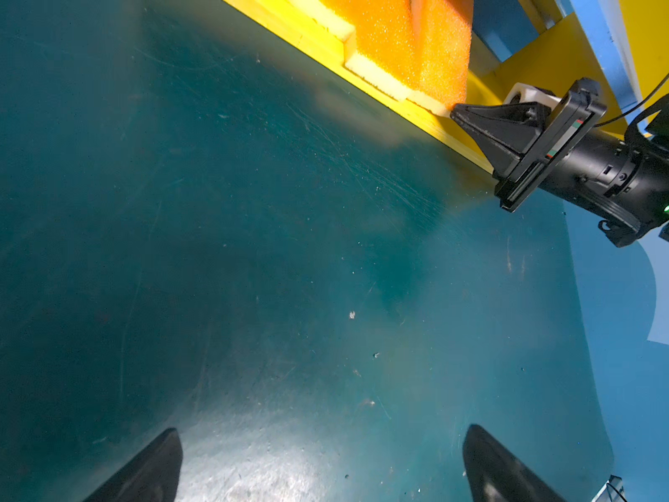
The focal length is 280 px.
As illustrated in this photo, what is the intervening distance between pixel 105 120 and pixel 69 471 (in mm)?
144

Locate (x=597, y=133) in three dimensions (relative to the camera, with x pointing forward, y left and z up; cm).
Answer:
(24.4, -21.3, 8.8)

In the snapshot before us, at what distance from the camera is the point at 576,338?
52.5cm

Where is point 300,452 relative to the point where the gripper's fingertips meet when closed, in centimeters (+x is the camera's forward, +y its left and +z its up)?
(7.0, 1.6, -5.5)

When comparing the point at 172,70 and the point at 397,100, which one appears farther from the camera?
the point at 397,100

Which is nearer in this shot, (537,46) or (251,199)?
(251,199)

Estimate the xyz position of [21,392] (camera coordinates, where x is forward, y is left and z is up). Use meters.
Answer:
(0.098, 0.120, -0.050)

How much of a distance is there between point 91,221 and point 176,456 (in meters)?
0.103

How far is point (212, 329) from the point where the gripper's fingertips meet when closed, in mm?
83

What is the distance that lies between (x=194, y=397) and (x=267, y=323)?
0.168 feet

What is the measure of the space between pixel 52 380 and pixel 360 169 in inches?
8.74

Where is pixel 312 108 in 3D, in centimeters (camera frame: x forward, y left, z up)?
(22.2, 1.8, 10.1)

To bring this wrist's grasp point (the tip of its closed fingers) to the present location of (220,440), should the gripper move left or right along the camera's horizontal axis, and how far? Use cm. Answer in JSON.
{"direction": "left", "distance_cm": 5.4}

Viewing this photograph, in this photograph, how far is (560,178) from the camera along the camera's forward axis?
254 mm

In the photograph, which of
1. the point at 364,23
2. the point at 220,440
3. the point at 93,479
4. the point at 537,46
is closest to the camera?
the point at 93,479

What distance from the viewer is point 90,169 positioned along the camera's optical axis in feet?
0.418

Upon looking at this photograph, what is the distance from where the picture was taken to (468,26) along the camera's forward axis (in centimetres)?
31.5

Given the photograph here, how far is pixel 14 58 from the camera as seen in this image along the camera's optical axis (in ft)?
0.395

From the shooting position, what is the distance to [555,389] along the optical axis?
419 mm

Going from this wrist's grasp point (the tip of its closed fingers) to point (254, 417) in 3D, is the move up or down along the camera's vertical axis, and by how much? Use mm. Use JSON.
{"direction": "down", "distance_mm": 28}

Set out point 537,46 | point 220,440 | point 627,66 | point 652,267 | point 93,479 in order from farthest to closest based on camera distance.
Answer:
point 652,267, point 537,46, point 627,66, point 220,440, point 93,479

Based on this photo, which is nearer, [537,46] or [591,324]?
[537,46]

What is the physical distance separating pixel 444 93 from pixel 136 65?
0.825 ft

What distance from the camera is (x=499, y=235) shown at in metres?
0.389

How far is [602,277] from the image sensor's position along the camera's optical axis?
0.569m

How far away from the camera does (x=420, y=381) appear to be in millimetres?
237

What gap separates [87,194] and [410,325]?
231mm
